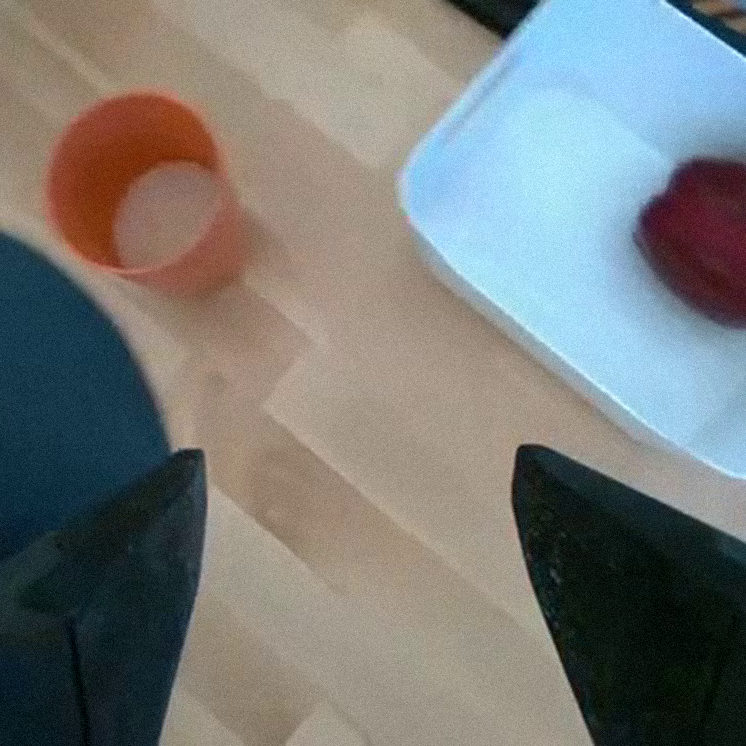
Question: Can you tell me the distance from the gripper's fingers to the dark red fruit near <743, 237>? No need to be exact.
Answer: 27 cm.

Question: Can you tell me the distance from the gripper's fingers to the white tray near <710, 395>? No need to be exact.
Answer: 31 cm.

